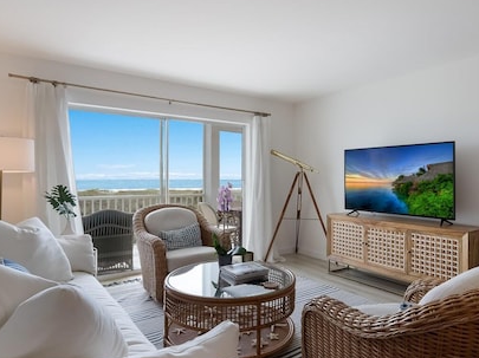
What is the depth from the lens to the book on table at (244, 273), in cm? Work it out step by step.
Edge pixels: (219, 274), (269, 271)
True size parallel to the image plane: about 35.2 cm
Size in the image = sqrt((269 - 219)^2 + (274 - 271)^2) = 50 px
Focal length: about 340 px
Distance from the camera = focal length * true size / size in the image = 340 * 35.2 / 50 = 239.4 cm
